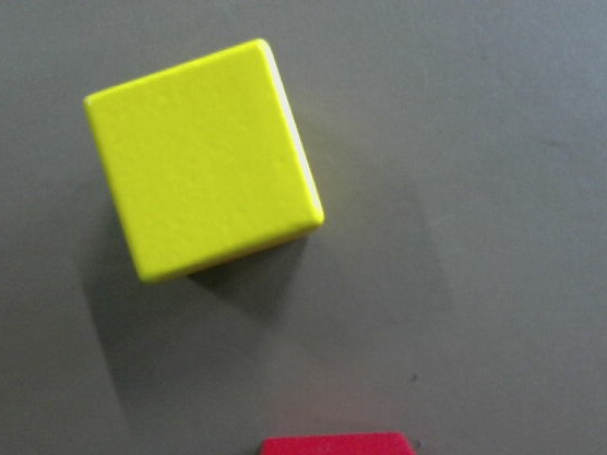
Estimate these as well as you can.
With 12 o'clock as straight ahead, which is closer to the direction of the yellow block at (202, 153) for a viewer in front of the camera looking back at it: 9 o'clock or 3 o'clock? 3 o'clock
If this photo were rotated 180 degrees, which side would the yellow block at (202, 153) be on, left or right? right
